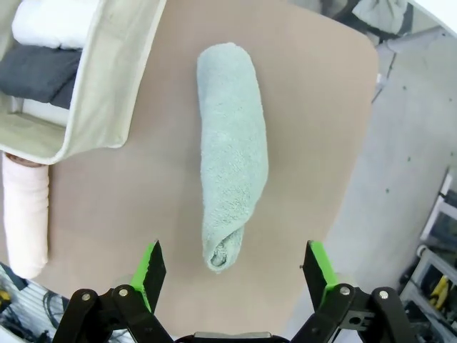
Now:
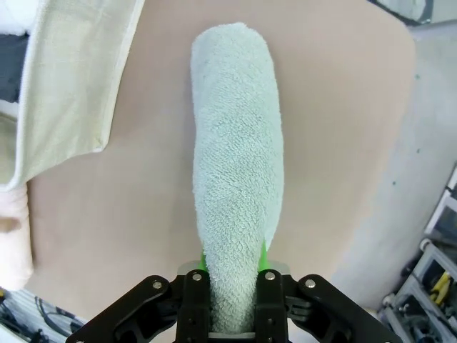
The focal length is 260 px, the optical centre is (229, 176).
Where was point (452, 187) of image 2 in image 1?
[445, 193]
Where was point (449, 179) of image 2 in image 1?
[442, 185]
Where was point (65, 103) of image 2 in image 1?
[101, 100]
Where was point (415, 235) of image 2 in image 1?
[411, 241]
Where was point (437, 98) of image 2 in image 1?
[425, 107]
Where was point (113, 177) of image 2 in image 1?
[130, 169]
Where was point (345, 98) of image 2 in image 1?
[318, 100]
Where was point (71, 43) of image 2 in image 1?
[108, 55]
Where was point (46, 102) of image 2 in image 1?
[90, 96]
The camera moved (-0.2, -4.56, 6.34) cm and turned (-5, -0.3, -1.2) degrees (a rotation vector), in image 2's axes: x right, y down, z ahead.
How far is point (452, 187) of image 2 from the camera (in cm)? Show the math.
Match in image 1: (445, 193)
Lens distortion: too large to triangulate
Depth ~ 122.3 cm
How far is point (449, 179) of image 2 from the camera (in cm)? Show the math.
Match in image 1: (442, 185)
Lens distortion: too large to triangulate
Depth ~ 124.2 cm
